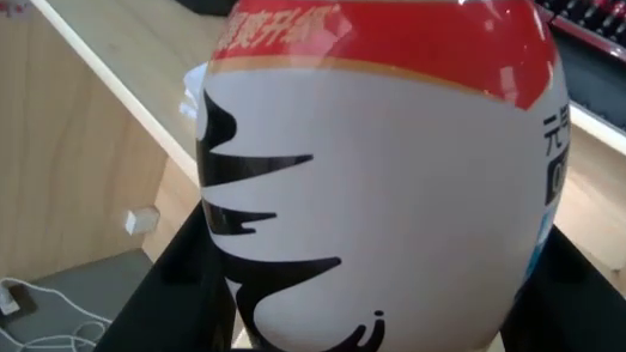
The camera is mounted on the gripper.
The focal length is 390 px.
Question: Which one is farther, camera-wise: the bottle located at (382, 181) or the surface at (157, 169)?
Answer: The surface at (157, 169).

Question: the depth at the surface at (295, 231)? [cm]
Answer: Approximately 6.6 centimeters.

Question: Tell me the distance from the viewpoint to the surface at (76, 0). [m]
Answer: Approximately 0.592 meters.

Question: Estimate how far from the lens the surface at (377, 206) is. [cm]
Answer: Approximately 6.2 centimeters.

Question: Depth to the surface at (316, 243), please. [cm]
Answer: Approximately 6.6 centimeters.

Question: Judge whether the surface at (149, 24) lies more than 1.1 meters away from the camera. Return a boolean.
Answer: False

